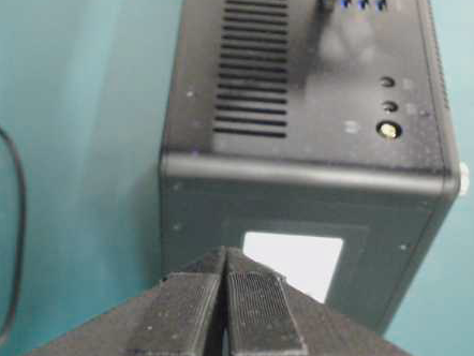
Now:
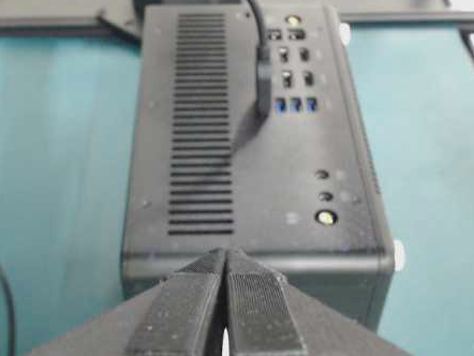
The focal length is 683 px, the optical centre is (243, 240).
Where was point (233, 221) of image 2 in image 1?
[286, 124]
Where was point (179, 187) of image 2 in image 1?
[228, 80]
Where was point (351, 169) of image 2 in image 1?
[419, 79]
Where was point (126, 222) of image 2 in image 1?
[167, 113]
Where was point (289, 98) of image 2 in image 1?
out of view
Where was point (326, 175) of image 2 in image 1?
[392, 83]
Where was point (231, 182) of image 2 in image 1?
[286, 81]
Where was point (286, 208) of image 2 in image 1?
[346, 115]
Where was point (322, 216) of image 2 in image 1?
[384, 127]
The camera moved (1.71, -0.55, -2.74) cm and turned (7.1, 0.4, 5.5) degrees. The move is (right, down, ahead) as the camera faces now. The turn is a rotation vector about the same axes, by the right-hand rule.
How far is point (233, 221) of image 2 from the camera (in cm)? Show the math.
Same point in image 1: (286, 124)
Lens distortion: small
Corrected for the turn = (286, 124) rotated by (-7.1, -0.4, -5.5) degrees = (274, 206)
Shift in x = 274 - 233 = 41 px
Pixels from centre = 274 - 243 = 31 px
Depth = (focal length * move right - pixels from centre * move ahead) / shift = (683 * 1.71 - 31 * (-2.74)) / 41 = (1167.93 - (-84.94)) / 41 = 1252.87 / 41 = 30.6 cm
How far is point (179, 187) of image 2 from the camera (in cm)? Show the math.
Same point in image 1: (228, 80)
Lens distortion: small
Corrected for the turn = (228, 80) rotated by (-7.1, -0.4, -5.5) degrees = (213, 169)
Shift in x = 213 - 179 = 34 px
Pixels from centre = 213 - 243 = -30 px
Depth = (focal length * move right - pixels from centre * move ahead) / shift = (683 * 1.71 - (-30) * (-2.74)) / 34 = (1167.93 - 82.2) / 34 = 1085.73 / 34 = 31.9 cm
